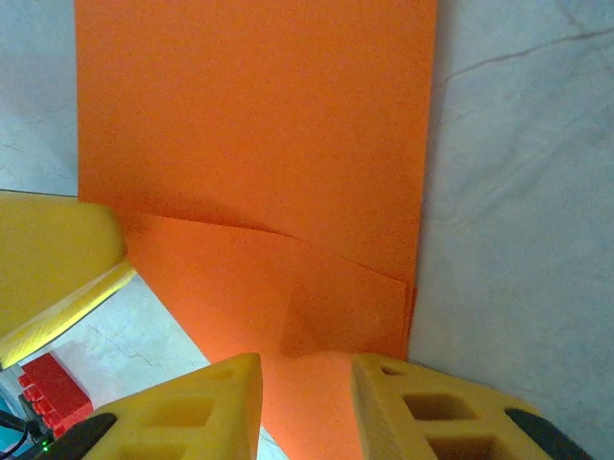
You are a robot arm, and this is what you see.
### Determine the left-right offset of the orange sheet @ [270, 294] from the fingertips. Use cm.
Left by 1.0 centimeters.

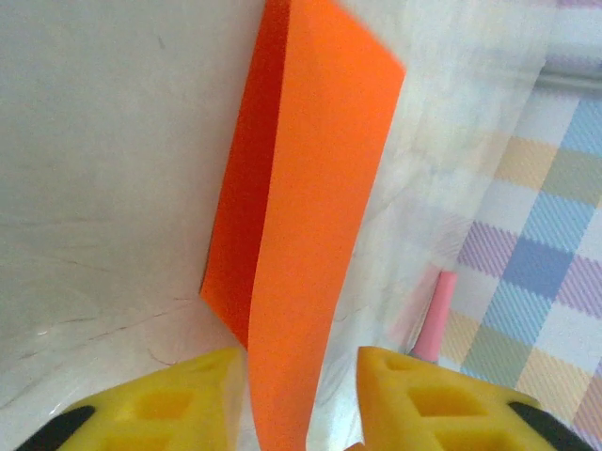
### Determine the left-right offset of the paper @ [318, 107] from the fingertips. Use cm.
Right by 0.7 centimeters.

